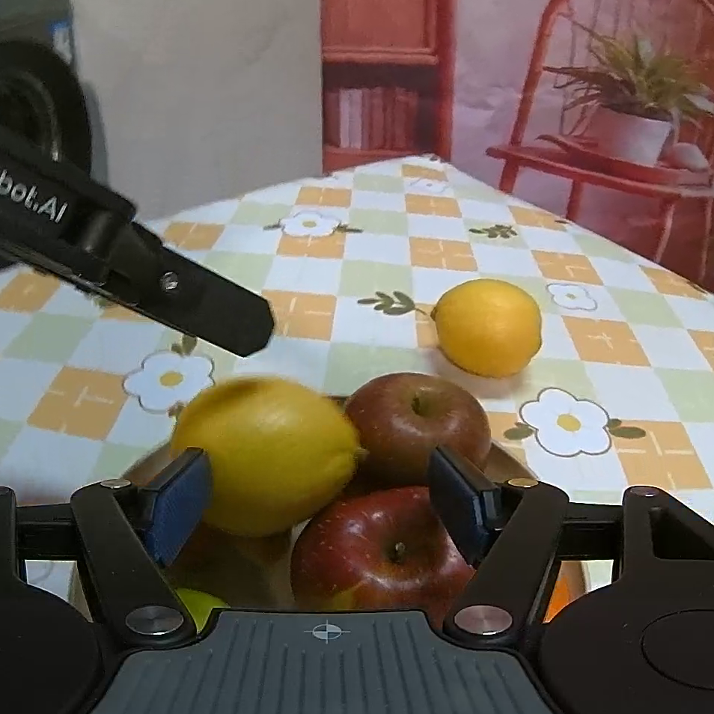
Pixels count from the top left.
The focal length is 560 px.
Would moving the yellow fruit near [489, 324] rightward in the camera view bring it horizontally closer to the darker red apple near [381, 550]?
Answer: no
With y measured upward from the image's bottom edge, which of the darker red apple or the yellow fruit near [489, 324] comes first when sorting by y ascending?
Answer: the darker red apple
Making a collage where they overlap and the real depth order is kept, which of the darker red apple or the yellow fruit near [489, 324] goes in front?
Answer: the darker red apple
If the photo were rotated 180 degrees, which side of the yellow fruit near [489, 324] would the darker red apple be on, left or right?
Answer: right
Taking the top-left corner as the origin, which would have the maximum y pixel coordinate, the yellow fruit near [489, 324] or the darker red apple?
Answer: the darker red apple
